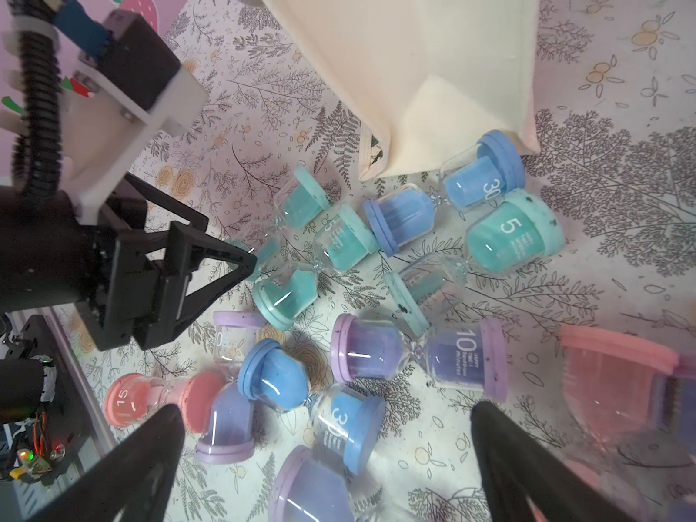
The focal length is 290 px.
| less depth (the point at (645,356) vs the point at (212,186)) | The point at (645,356). |
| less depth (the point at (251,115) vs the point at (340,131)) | The point at (340,131). |
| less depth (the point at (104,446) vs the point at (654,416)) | The point at (654,416). |
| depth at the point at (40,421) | 30 centimeters. |
